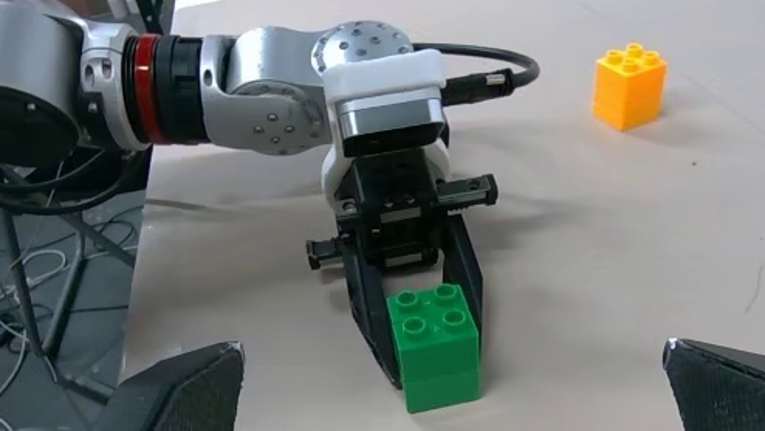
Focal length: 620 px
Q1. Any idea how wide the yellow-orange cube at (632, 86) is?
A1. roughly 42 millimeters

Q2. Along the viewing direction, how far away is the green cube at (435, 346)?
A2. roughly 231 millimeters

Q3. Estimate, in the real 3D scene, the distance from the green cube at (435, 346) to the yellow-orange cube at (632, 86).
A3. roughly 243 millimeters

